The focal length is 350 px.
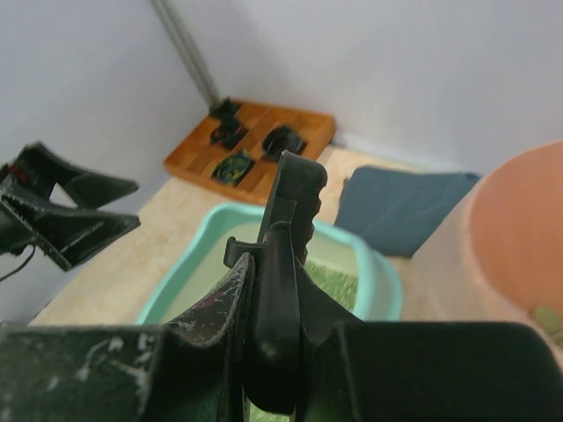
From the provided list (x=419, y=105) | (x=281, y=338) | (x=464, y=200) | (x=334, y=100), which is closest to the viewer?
(x=281, y=338)

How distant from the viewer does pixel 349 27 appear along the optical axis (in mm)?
570

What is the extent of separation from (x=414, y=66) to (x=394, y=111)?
107 millimetres

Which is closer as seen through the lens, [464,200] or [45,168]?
[464,200]

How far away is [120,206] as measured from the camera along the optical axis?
0.838 m

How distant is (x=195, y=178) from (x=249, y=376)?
75.8cm

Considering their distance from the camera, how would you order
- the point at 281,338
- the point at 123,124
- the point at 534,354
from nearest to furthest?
1. the point at 534,354
2. the point at 281,338
3. the point at 123,124

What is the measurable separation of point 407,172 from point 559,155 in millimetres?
321

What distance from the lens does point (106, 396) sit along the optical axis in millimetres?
30

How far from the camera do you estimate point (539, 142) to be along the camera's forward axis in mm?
524

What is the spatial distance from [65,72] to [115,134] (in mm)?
159

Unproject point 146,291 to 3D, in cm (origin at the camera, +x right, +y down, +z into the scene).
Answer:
(-27.0, 15.6, 68.8)

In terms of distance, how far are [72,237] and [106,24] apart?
1.905ft

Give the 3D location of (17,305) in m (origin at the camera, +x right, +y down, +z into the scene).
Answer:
(-0.586, 0.203, 0.756)

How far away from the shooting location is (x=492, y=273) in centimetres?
36.3

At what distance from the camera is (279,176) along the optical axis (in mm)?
180

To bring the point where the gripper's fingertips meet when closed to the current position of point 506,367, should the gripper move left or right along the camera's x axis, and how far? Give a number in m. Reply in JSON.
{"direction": "right", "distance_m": 0.025}

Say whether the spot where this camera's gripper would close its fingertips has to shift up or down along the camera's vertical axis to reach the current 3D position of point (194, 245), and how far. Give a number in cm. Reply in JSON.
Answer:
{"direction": "down", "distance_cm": 2.7}

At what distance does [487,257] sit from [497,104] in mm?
296

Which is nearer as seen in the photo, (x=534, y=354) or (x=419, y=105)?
(x=534, y=354)

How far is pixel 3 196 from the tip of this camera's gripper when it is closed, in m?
0.283

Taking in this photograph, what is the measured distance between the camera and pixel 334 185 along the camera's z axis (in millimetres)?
712

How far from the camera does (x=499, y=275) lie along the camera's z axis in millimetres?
376

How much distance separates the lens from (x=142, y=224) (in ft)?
2.663

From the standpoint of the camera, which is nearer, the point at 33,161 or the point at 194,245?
the point at 33,161

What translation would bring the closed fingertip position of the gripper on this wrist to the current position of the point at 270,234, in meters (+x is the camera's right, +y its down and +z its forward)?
(-0.002, -0.010, 0.021)

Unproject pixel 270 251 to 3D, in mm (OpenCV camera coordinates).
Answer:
(-4, 15, 141)
